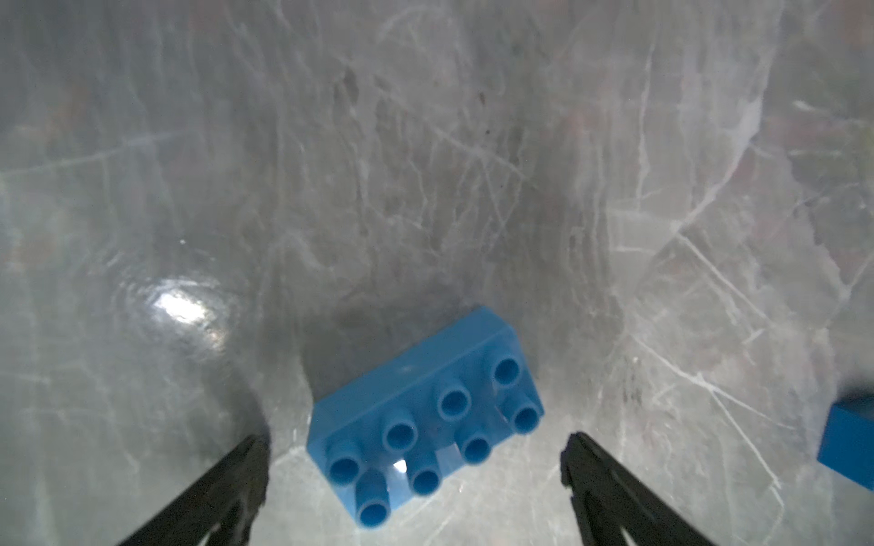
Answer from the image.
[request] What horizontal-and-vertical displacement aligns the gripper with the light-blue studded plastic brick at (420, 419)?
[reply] I'd say 1 mm to the left and 14 mm up.
